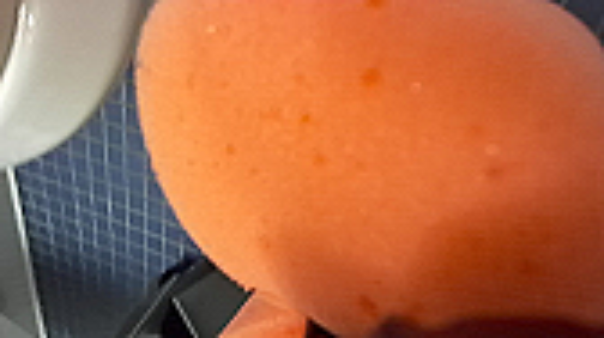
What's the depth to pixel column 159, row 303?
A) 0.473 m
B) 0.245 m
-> A) 0.473 m
